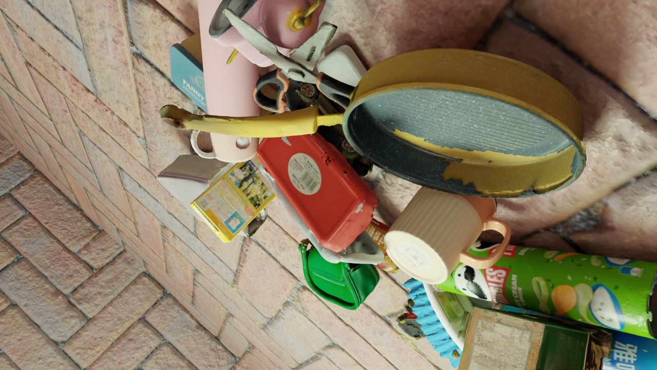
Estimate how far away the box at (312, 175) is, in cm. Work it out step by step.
Opposite edges: (272, 114), (373, 264)
True size ≈ 21.1 cm
Size in pixels = sqrt((373 - 272)^2 + (264 - 114)^2) = 181 px
Focal length ≈ 470 px
Distance = focal length * true size / size in pixels = 470 * 21.1 / 181 = 54.8 cm
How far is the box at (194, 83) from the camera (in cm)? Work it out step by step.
Opposite edges: (187, 38), (273, 97)
True size ≈ 14.9 cm
Size in pixels = sqrt((273 - 187)^2 + (97 - 38)^2) = 104 px
Distance = focal length * true size / size in pixels = 470 * 14.9 / 104 = 67.3 cm
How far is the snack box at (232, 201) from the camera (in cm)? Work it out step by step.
Opposite edges: (197, 214), (256, 160)
True size ≈ 13.3 cm
Size in pixels = sqrt((256 - 197)^2 + (214 - 160)^2) = 80 px
Distance = focal length * true size / size in pixels = 470 * 13.3 / 80 = 78.1 cm
